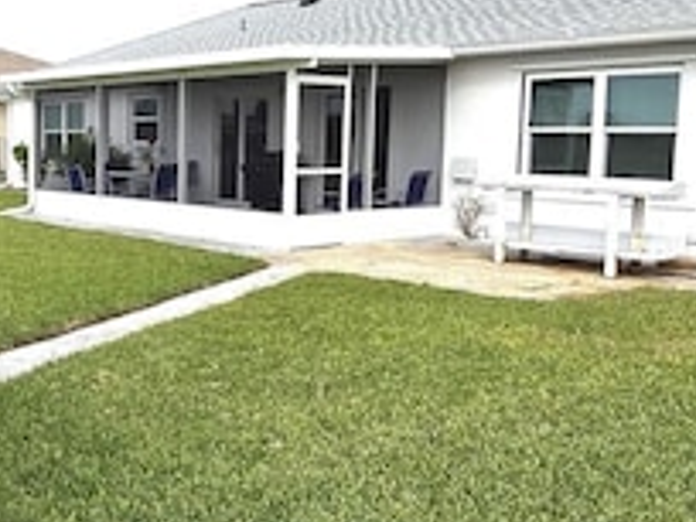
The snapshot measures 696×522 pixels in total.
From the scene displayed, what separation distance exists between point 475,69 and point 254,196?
4150 millimetres

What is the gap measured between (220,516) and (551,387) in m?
3.16

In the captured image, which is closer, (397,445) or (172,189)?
(397,445)

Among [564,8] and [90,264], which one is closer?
[90,264]

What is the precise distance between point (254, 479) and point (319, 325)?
3.76m

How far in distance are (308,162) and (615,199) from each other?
5252mm

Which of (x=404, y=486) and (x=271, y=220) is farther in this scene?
(x=271, y=220)

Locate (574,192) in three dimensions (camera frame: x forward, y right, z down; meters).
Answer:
(12.52, 2.48, -0.81)

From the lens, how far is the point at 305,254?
1338cm

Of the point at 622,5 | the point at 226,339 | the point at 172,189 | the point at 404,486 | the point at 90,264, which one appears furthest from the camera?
the point at 172,189

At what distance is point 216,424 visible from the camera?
5.92 m

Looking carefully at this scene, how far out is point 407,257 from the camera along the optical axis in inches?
521

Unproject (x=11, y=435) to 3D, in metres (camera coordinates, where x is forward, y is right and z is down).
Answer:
(5.47, -1.96, 1.04)

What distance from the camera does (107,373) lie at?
6.95 metres

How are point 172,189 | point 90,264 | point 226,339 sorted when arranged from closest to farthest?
point 226,339, point 90,264, point 172,189

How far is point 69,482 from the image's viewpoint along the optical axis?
480 cm

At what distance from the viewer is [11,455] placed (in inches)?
203

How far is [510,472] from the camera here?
539cm

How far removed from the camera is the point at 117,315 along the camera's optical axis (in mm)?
9233

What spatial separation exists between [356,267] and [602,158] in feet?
12.5

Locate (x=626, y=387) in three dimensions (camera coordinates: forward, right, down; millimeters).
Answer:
(7156, 1703, 816)

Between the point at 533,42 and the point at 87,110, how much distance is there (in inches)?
351

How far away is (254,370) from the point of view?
23.7ft
